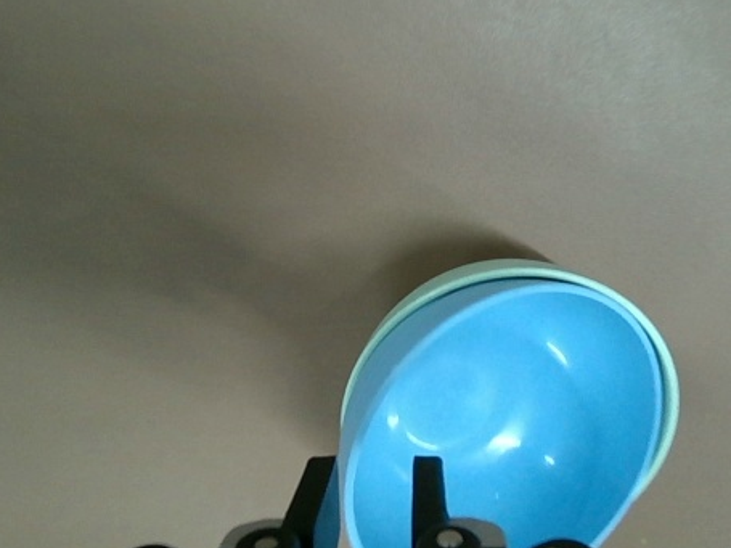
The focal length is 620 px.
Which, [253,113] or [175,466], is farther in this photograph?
[175,466]

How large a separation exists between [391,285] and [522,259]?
0.060 m

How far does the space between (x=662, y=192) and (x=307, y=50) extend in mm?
160

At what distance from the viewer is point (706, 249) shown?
26.8 cm

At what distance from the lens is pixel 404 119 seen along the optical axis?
251mm

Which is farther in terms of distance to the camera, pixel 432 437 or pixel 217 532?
pixel 217 532

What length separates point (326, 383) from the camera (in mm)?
298

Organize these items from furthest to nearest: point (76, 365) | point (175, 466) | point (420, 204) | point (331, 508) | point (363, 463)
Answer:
point (175, 466)
point (76, 365)
point (420, 204)
point (363, 463)
point (331, 508)

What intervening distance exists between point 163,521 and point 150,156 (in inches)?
7.44

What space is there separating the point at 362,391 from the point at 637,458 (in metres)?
0.116

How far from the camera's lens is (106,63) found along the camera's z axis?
0.247m

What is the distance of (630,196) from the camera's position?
0.260 metres

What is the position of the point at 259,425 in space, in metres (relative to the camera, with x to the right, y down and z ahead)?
(-0.051, 0.073, 0.307)

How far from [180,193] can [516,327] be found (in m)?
0.151

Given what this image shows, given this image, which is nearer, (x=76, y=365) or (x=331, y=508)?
(x=331, y=508)

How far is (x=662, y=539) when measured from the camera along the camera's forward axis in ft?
1.084

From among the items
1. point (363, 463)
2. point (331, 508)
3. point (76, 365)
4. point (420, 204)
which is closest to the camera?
point (331, 508)

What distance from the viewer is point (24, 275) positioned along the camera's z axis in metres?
0.281

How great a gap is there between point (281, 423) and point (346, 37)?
180 mm

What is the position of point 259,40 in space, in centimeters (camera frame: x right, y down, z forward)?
(-4.1, -9.0, 24.2)

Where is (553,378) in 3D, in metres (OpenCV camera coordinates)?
(0.081, 0.045, 0.263)

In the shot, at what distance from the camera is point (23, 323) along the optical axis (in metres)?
0.290

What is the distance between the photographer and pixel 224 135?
0.256 m
